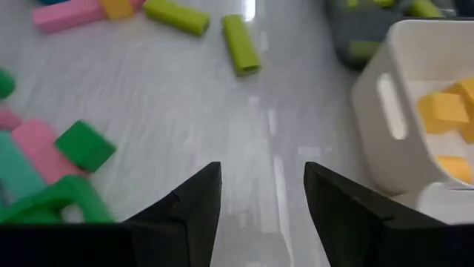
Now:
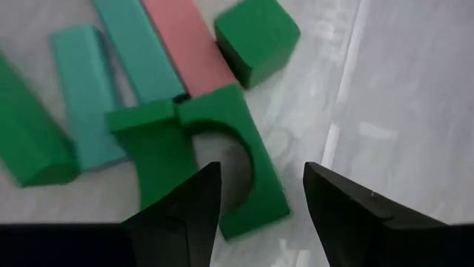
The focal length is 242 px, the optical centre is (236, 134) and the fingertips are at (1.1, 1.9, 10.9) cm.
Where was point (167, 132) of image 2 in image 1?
[34, 213]
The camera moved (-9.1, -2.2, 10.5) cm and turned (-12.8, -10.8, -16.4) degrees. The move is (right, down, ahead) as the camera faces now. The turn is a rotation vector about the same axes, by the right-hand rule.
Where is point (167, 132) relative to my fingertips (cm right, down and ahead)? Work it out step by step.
Match in image 1: (34, 213)
Lens distortion: small
Without the rotation = (34, 213) rotated by (12.8, 10.8, 16.4) degrees = (100, 106)
Parallax in x = 100 - 167 = -67 px
Pixels from centre = 100 - 236 = -136 px
Depth = (focal length · move right - pixels from centre · move ahead) / parallax = (242 · (-9.1) - (-136) · 10.5) / (-67) = (-2202.2 - (-1428)) / (-67) = -774.2 / (-67) = 11.6 cm
Right of the camera = (x - centre x) · depth / focal length = (167 - 236) · 11.6 / 242 = -3.3 cm
Down from the camera = (y - centre y) · depth / focal length = (132 - 134) · 11.6 / 242 = -0.1 cm
From the fingertips = (right, down, depth) - fingertips = (-3.3, -0.1, 11.6) - (1.1, 1.9, 10.9) = (-4.4, -2.0, 0.7) cm
Would closing now pinch that exact spot? maybe
